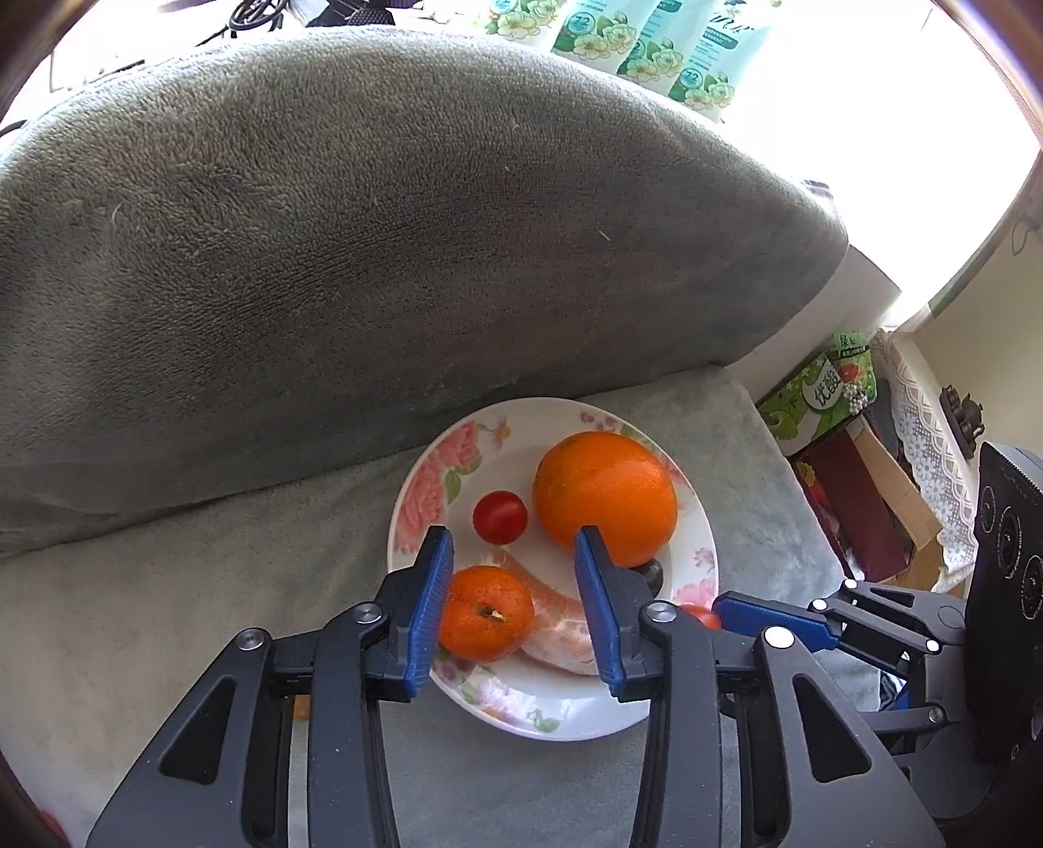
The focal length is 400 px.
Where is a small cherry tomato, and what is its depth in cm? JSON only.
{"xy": [500, 516], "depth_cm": 19.1}
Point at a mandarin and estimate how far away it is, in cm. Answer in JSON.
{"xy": [485, 614], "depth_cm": 13.9}
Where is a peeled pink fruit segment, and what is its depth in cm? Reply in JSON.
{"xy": [560, 626], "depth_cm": 16.3}
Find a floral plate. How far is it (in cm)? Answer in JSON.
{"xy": [690, 541], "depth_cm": 21.4}
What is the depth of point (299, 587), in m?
0.164
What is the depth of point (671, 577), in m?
0.207
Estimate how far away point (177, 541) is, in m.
0.150
